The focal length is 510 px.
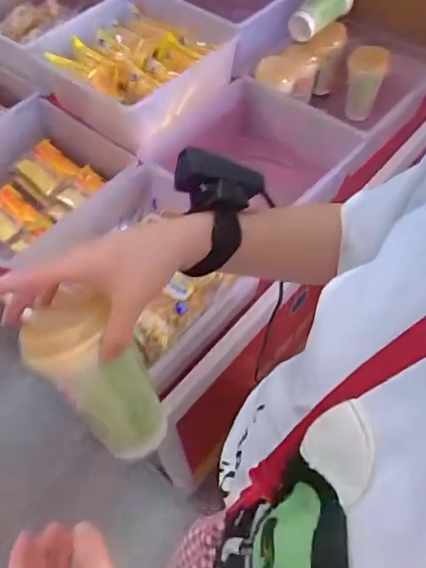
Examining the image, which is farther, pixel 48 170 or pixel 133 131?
pixel 48 170

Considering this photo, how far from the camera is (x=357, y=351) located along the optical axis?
29.0 cm

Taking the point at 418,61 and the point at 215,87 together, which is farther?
the point at 418,61

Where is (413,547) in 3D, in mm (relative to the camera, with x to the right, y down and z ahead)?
(85, 112, 220)

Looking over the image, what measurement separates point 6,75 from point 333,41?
0.688 m

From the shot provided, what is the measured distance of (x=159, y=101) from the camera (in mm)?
879

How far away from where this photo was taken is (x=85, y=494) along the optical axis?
162.0 cm

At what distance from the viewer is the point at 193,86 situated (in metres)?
0.895

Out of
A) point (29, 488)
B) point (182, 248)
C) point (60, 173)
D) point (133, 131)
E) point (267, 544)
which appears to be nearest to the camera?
point (267, 544)

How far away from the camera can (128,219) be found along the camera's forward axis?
0.880 metres

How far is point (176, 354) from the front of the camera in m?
0.707

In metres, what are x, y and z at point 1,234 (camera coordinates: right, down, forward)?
(-0.409, -0.097, 0.980)

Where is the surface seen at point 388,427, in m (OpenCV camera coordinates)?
(0.084, 0.069, 0.248)

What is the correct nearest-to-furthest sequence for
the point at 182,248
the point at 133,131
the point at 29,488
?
the point at 182,248
the point at 133,131
the point at 29,488

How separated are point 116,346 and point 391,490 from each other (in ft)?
0.674

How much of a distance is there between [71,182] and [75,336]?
0.660m

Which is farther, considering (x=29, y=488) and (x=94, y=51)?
(x=29, y=488)

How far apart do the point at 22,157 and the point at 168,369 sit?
23.69 inches

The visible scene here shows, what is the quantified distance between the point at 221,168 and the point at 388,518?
0.264m

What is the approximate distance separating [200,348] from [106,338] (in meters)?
0.392

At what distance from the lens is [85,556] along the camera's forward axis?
30.6 centimetres

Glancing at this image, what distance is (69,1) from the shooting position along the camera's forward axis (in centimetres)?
121.2

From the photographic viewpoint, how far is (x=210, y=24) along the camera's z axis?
993mm
